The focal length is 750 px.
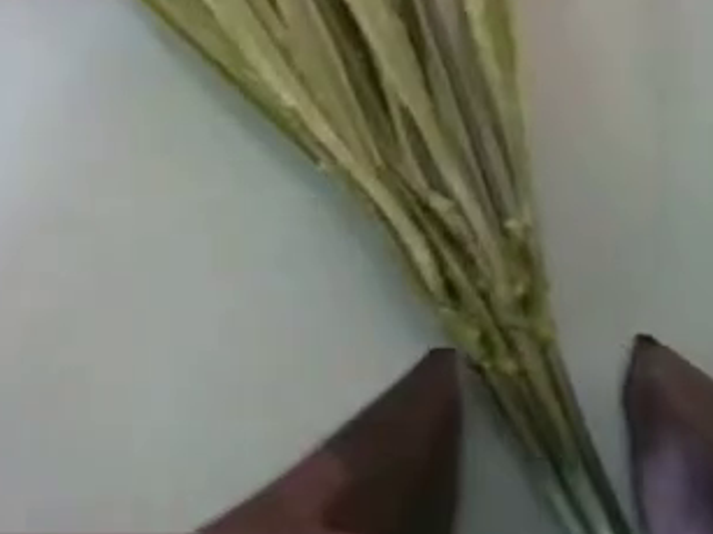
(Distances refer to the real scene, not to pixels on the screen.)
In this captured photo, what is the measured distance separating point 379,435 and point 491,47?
68mm

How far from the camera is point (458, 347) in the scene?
0.102m

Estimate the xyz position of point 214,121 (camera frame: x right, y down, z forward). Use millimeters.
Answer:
(-22, -23, 126)

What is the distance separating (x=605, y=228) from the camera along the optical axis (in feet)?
0.361

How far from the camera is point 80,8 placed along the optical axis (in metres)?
0.142

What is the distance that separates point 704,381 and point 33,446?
9.0 cm

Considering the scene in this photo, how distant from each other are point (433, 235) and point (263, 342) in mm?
28

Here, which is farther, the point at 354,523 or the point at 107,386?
the point at 107,386

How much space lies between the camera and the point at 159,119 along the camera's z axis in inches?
5.05

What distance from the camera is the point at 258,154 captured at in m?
0.121

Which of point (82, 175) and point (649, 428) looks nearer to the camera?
point (649, 428)

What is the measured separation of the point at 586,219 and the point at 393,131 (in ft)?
0.106

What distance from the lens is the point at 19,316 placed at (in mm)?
118

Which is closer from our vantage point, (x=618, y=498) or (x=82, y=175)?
(x=618, y=498)

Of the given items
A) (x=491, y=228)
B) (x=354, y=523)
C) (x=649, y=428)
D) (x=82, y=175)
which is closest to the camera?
(x=354, y=523)

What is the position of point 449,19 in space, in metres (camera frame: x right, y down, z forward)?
(0.015, -0.041, 0.122)

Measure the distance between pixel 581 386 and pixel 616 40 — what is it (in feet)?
0.211

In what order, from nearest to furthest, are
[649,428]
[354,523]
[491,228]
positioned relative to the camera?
[354,523], [649,428], [491,228]

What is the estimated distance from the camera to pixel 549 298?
104 millimetres

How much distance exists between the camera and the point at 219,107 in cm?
12.7

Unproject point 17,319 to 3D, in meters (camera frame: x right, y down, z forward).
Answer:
(-0.049, 0.008, 0.118)

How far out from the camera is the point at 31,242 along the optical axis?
12.3 cm

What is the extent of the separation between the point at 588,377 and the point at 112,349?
6.7 centimetres
